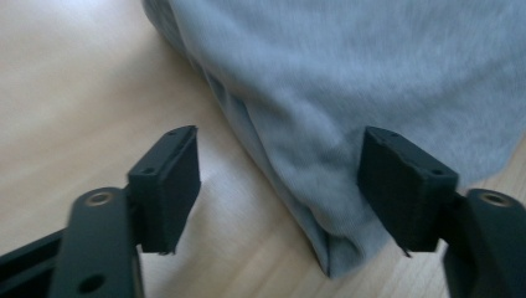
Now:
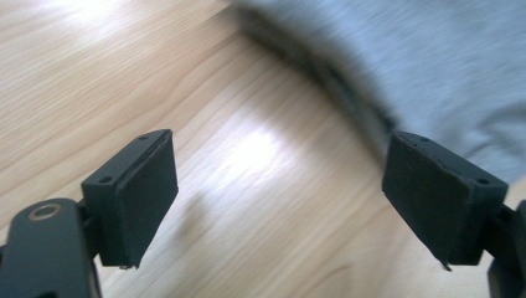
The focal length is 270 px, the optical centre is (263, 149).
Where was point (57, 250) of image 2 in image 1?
on the gripper
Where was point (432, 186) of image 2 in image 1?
on the gripper
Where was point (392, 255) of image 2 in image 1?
out of view
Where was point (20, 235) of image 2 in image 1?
on the gripper
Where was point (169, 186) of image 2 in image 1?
on the gripper
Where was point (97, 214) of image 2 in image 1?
on the gripper
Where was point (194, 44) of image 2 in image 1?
[229, 233]
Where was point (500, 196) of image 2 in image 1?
on the gripper
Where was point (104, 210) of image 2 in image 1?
on the gripper
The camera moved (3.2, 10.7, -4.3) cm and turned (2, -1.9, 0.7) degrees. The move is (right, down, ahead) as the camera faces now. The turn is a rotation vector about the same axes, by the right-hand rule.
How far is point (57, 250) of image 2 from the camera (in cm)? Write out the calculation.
In image 1: it moves with the camera, so can't triangulate
Depth ≈ 5.4 cm
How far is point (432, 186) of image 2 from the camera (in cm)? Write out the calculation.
In image 1: it moves with the camera, so can't triangulate
Depth ≈ 7.9 cm
